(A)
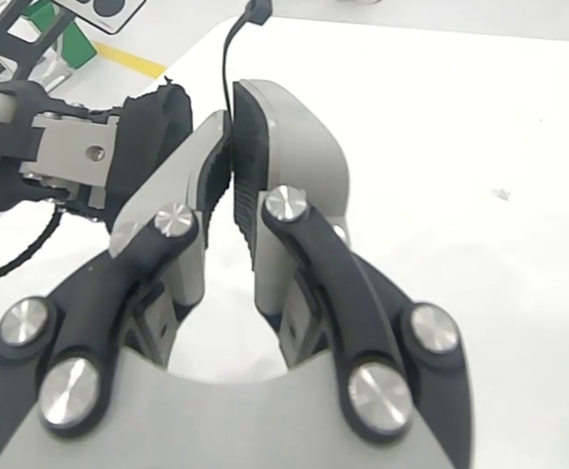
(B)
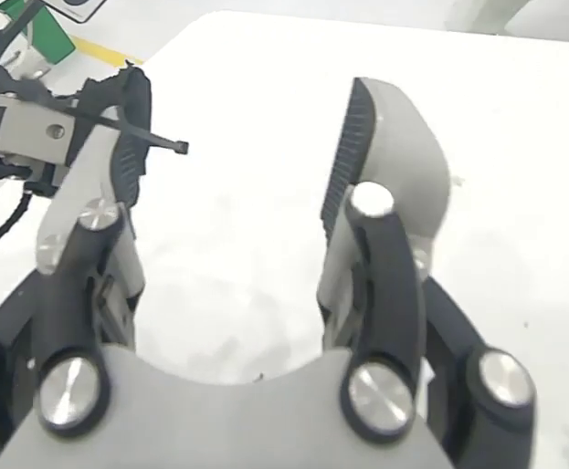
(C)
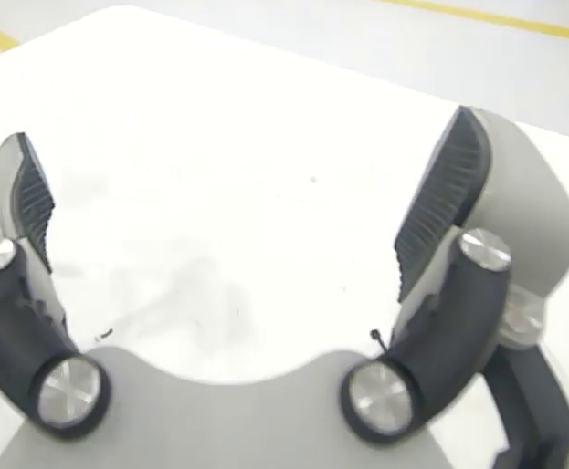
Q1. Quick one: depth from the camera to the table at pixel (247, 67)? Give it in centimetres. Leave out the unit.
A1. 49.1

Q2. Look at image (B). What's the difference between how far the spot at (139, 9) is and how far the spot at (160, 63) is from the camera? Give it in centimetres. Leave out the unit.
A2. 183.1

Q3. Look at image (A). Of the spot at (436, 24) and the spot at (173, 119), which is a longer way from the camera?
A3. spot at (436, 24)

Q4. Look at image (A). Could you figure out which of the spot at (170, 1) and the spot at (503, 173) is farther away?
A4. spot at (170, 1)

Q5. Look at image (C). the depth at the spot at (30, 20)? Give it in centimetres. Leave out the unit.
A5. 195.8

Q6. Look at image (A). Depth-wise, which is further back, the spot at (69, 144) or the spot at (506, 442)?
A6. spot at (506, 442)

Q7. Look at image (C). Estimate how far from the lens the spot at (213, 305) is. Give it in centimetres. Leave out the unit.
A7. 31.4

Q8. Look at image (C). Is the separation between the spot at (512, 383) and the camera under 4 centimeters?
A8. nope

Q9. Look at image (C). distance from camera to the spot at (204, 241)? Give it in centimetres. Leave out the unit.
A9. 34.5

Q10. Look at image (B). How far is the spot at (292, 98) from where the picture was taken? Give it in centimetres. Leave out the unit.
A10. 45.2

